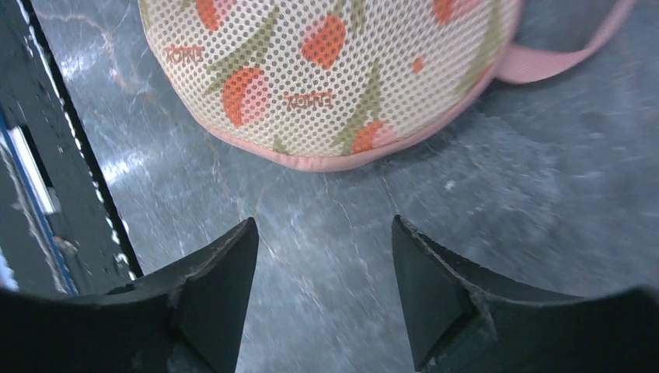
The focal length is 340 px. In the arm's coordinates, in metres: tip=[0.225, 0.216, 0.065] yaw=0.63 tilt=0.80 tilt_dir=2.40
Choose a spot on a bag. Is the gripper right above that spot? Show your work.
Bag: at (323, 81)
Going straight down, the gripper lands at: (344, 205)
Error right in the picture ~ -0.002 m
Error up in the picture ~ 0.063 m
Picture right, in the arm's axes = (cos(yaw), sin(yaw)) = (cos(0.63), sin(0.63)) = (0.808, 0.589)
Picture up, in the arm's axes = (-sin(yaw), cos(yaw)) = (-0.589, 0.808)
Move = error right * picture right + error up * picture up = -0.002 * (0.808, 0.589) + 0.063 * (-0.589, 0.808) = (-0.039, 0.050) m
Goal = tip + move = (0.225, 0.216) + (-0.039, 0.050) = (0.186, 0.266) m
Length of the move = sqrt((-0.039)**2 + 0.050**2) = 0.063 m
Lined up (within 0.02 m)? 0.063 >= 0.02, so no
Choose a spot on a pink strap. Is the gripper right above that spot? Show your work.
Pink strap: at (529, 65)
Going straight down, the gripper lands at: (344, 205)
Error right in the picture ~ 0.094 m
Error up in the picture ~ 0.074 m
Picture right, in the arm's axes = (cos(yaw), sin(yaw)) = (cos(0.63), sin(0.63)) = (0.808, 0.589)
Picture up, in the arm's axes = (-sin(yaw), cos(yaw)) = (-0.589, 0.808)
Move = error right * picture right + error up * picture up = 0.094 * (0.808, 0.589) + 0.074 * (-0.589, 0.808) = (0.032, 0.115) m
Goal = tip + move = (0.225, 0.216) + (0.032, 0.115) = (0.257, 0.331) m
Length of the move = sqrt(0.032**2 + 0.115**2) = 0.119 m
Lined up (within 0.02 m)? 0.119 >= 0.02, so no
